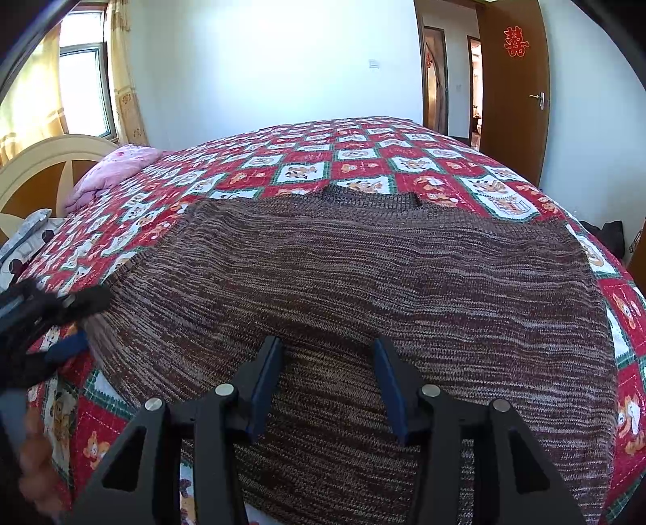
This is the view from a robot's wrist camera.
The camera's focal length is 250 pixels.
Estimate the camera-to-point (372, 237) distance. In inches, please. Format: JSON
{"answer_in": 7.5}
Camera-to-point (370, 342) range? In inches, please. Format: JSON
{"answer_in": 4.8}
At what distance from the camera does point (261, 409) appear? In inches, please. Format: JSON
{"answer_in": 2.9}
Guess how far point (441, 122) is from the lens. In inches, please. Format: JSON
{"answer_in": 119.6}
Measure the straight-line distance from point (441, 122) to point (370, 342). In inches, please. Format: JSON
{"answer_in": 165.8}
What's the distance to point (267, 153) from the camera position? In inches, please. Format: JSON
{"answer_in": 20.2}
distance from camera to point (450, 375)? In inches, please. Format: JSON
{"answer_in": 4.1}
